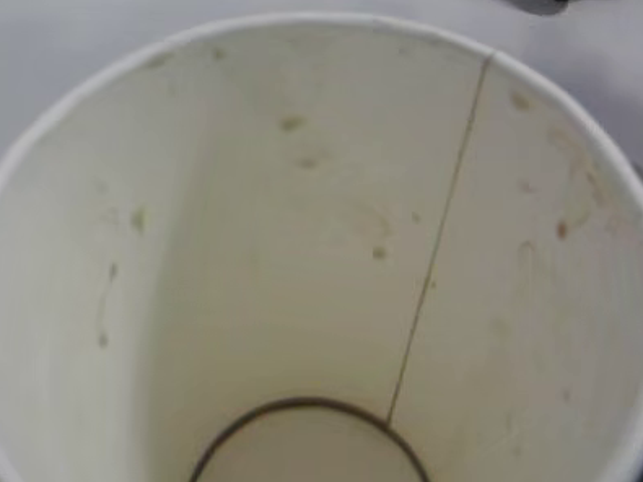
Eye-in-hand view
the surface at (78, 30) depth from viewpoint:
30 cm
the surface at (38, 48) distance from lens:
30 cm
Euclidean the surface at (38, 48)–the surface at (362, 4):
12 cm
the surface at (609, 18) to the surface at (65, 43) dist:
19 cm
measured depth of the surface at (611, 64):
29 cm
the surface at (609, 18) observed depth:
30 cm
